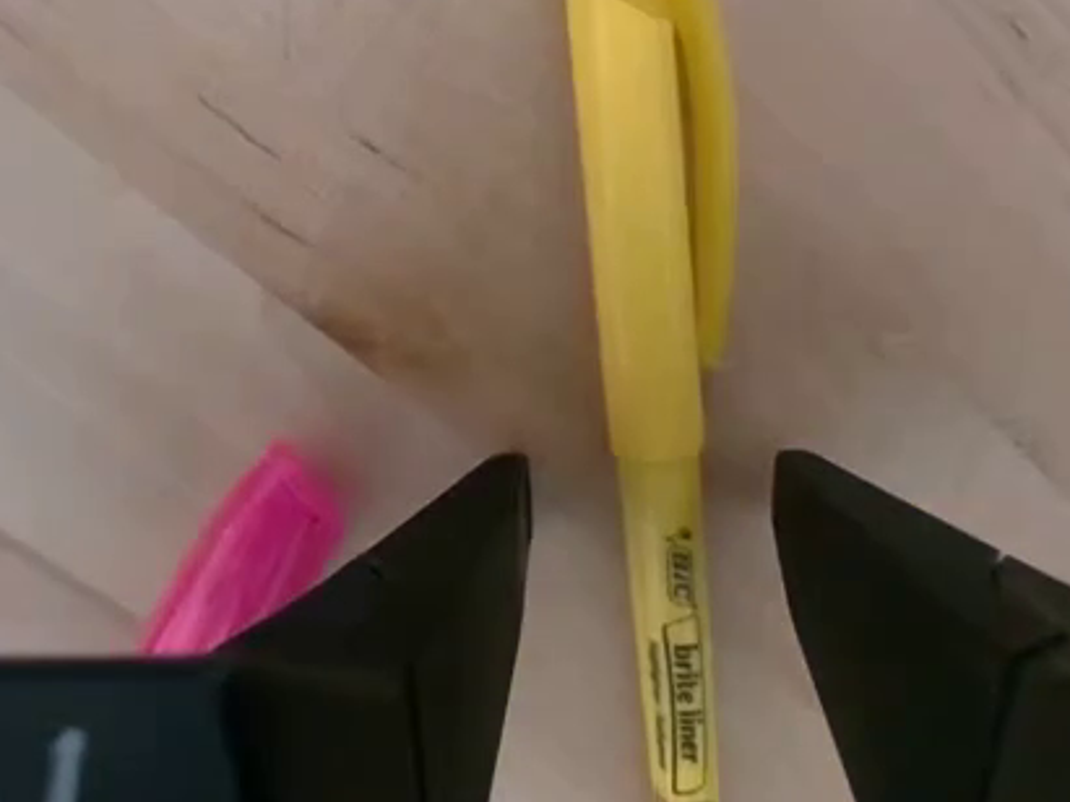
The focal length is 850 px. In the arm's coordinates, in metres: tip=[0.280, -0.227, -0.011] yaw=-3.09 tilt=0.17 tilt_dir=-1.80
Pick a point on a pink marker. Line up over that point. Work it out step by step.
Pink marker: pixel (256, 558)
Spot straight below the gripper: (657, 495)
Error right in the picture ≈ -0.048 m
Error up in the picture ≈ -0.004 m
Picture right, in the arm's axes = (cos(yaw), sin(yaw)) = (cos(-3.09), sin(-3.09)) = (-0.999, -0.052)
Picture up, in the arm's axes = (-sin(yaw), cos(yaw)) = (0.052, -0.999)
Move = error right * picture right + error up * picture up = -0.048 * (-0.999, -0.052) + (-0.004) * (0.052, -0.999) = (0.048, 0.006) m
New position = tip + move = (0.280, -0.227) + (0.048, 0.006) = (0.328, -0.221) m
Distance to move = sqrt(0.048^2 + 0.006^2) = 0.048 m
Lined up to begin with (within 0.02 m)? 0.048 >= 0.02, so no
